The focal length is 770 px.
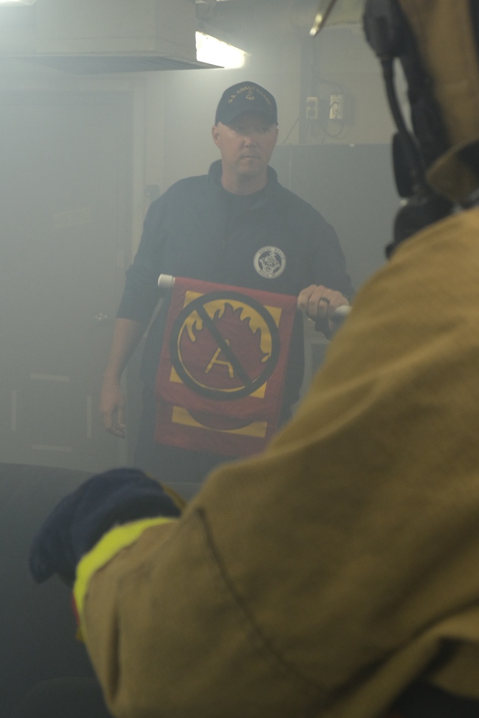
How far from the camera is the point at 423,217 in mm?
774

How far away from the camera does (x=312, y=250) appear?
6.50 ft

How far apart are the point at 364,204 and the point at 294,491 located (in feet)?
5.26

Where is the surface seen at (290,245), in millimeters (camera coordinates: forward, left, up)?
(1969, -132, 292)

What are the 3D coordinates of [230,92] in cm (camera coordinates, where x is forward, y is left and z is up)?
(199, 2, 70)

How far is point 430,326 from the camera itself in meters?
0.50

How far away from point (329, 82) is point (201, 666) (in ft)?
5.51

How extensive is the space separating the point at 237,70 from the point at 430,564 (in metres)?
1.76

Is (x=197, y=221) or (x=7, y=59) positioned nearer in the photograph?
(x=197, y=221)

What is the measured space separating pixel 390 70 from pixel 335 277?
1222mm

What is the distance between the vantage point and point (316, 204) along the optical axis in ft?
6.55

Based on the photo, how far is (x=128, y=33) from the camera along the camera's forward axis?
2.12 meters

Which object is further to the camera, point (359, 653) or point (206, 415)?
point (206, 415)

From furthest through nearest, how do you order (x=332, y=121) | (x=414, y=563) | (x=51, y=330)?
(x=51, y=330) → (x=332, y=121) → (x=414, y=563)

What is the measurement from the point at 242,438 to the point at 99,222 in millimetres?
804

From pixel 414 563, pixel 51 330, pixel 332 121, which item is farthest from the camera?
pixel 51 330

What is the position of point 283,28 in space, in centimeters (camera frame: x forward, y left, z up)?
(199, -12, 86)

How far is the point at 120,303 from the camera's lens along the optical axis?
226cm

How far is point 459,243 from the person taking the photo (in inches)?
19.8

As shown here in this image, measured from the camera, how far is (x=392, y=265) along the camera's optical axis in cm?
54

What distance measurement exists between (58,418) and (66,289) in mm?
428

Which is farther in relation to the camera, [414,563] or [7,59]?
[7,59]

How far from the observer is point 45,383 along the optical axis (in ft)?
8.17
